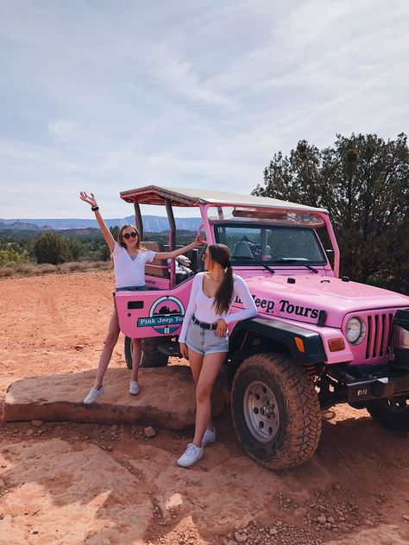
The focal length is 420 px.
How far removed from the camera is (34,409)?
398cm

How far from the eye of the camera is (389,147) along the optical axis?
408 inches

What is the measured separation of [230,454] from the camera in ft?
11.3

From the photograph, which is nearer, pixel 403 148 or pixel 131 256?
pixel 131 256

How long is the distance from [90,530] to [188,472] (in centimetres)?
85

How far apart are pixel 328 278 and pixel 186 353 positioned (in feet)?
5.65

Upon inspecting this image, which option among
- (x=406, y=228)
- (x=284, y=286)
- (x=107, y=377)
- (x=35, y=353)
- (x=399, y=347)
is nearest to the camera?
(x=399, y=347)

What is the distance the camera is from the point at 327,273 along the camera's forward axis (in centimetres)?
458

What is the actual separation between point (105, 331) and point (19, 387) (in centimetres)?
370

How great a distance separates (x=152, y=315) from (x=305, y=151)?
8.97 m

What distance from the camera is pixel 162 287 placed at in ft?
16.2

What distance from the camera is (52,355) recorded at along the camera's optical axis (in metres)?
6.34

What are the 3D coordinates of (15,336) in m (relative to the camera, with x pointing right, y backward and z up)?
(-3.41, -7.62, -1.16)

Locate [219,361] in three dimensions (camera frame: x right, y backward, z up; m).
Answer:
(0.12, -3.23, -0.68)

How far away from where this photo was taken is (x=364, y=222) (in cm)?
1032

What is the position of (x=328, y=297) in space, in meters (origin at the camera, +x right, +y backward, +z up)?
(0.97, -3.30, -0.20)

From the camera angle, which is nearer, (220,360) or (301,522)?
(301,522)

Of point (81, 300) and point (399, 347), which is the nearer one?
point (399, 347)

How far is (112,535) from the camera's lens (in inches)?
98.7

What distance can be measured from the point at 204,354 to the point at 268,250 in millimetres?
1582

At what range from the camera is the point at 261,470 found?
10.5 feet

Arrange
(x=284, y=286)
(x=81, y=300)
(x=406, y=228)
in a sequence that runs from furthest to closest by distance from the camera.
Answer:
(x=81, y=300)
(x=406, y=228)
(x=284, y=286)

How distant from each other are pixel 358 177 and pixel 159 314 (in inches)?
320
